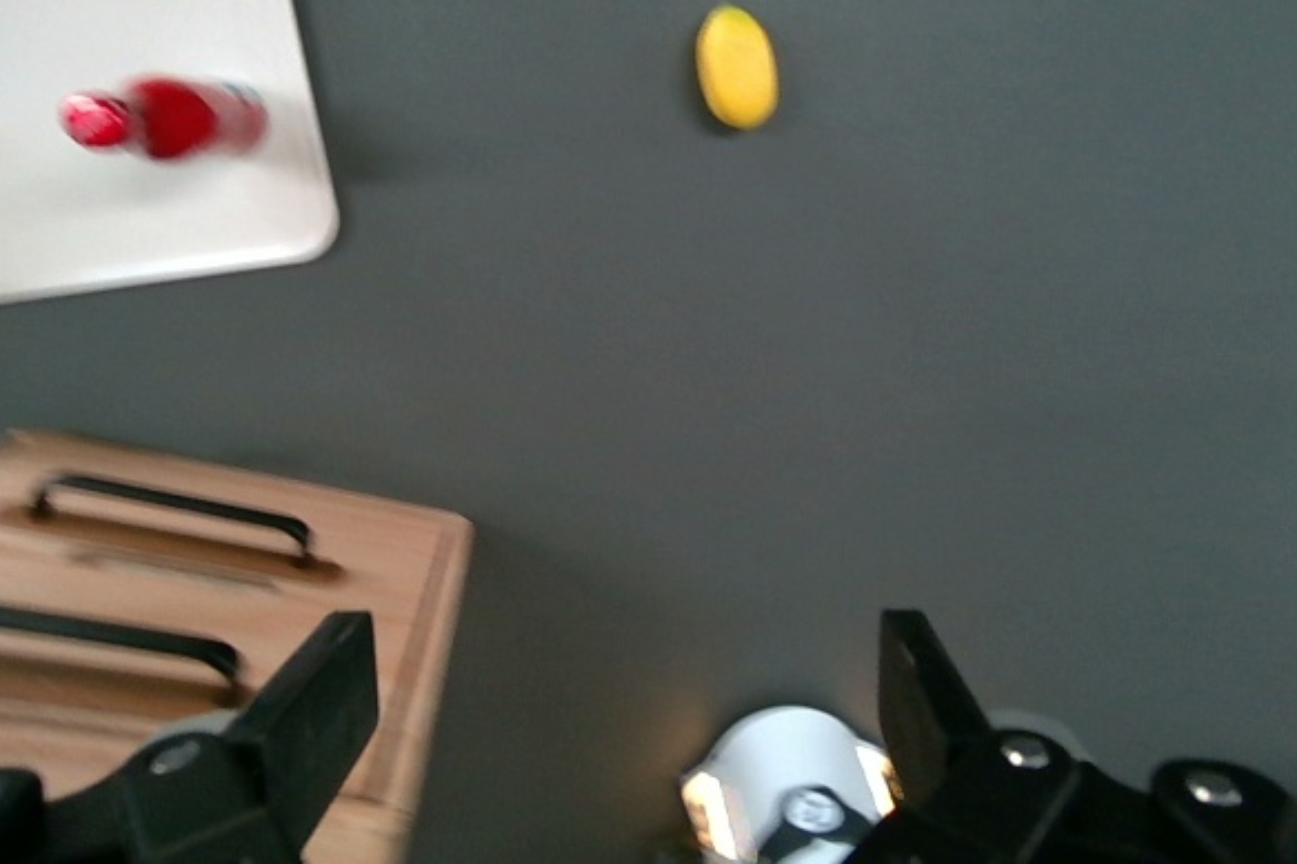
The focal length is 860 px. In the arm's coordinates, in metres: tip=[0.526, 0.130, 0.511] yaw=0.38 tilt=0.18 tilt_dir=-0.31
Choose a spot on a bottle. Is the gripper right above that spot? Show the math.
Bottle: pixel (165, 118)
Spot straight below the gripper: (568, 244)
Gap right in the picture ≈ -0.218 m
Gap up in the picture ≈ 0.097 m
Picture right, in the arm's axes = (cos(yaw), sin(yaw)) = (cos(0.38), sin(0.38)) = (0.929, 0.371)
Picture up, in the arm's axes = (-sin(yaw), cos(yaw)) = (-0.371, 0.929)
Move = gap right × picture right + gap up × picture up = -0.218 × (0.929, 0.371) + 0.097 × (-0.371, 0.929) = (-0.239, 0.009) m
Goal = tip + move = (0.526, 0.130) + (-0.239, 0.009) = (0.287, 0.139) m
Length of the move = √((-0.239)² + 0.009²) = 0.239 m
Lined up (within 0.02 m)? 0.239 ≥ 0.02, so no
